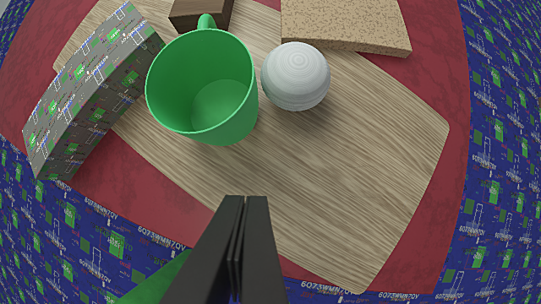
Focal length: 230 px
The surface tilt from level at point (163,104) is 89°.
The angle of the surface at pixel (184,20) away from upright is 0°.
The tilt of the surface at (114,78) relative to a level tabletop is 90°.
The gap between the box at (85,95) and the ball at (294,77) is 11.0 centimetres.
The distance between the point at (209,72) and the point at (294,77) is 9.5 centimetres.
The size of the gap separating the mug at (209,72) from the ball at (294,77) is 0.5 centimetres.
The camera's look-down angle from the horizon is 83°.
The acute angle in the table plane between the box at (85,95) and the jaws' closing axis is 42°.
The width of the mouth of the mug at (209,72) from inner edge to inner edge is 8.1 centimetres.
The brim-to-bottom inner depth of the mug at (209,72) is 8.8 centimetres.
